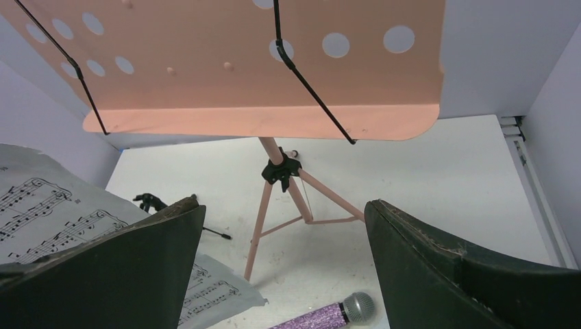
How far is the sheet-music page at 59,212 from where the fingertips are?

Distance is 5.7 inches.

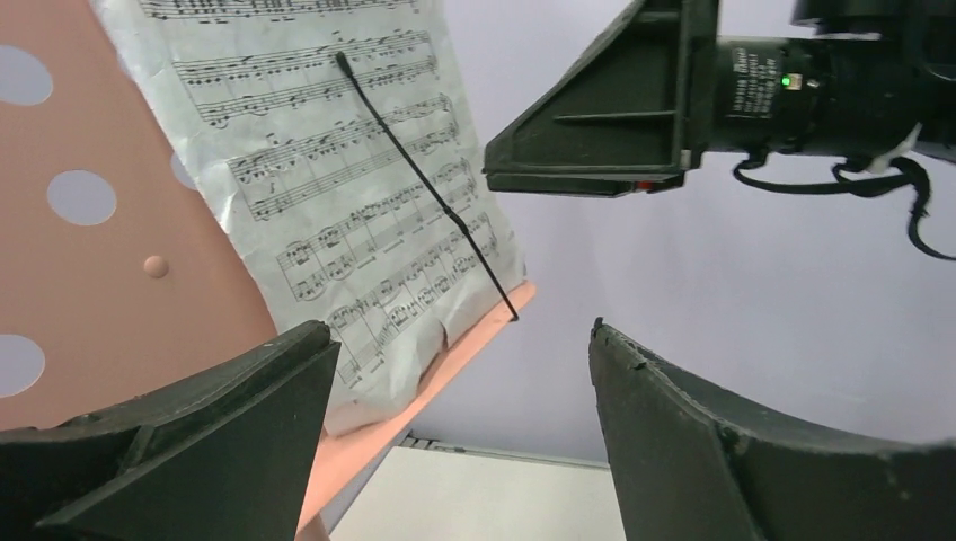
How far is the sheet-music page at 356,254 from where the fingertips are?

Distance is 5.0 inches.

